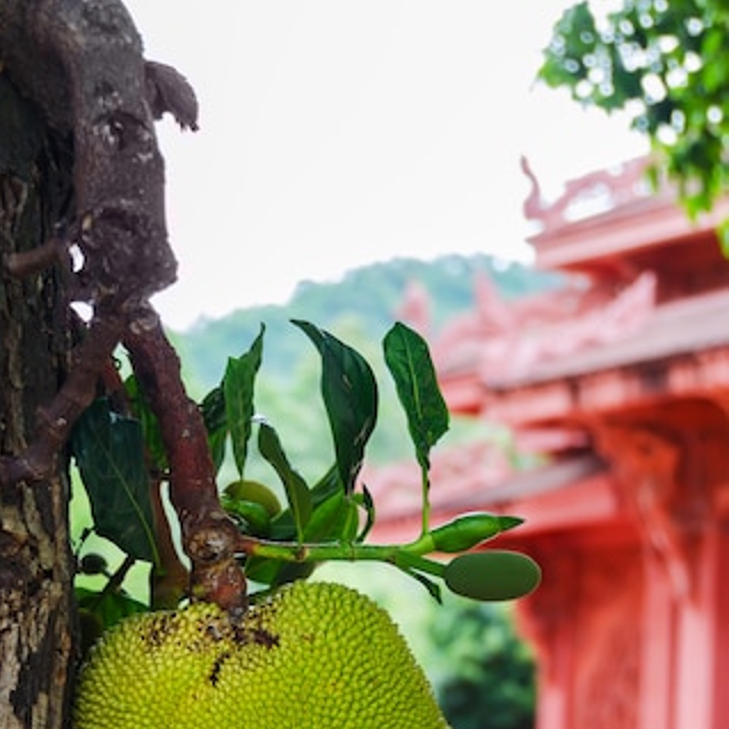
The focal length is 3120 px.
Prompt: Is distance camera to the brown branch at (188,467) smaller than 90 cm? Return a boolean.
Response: false

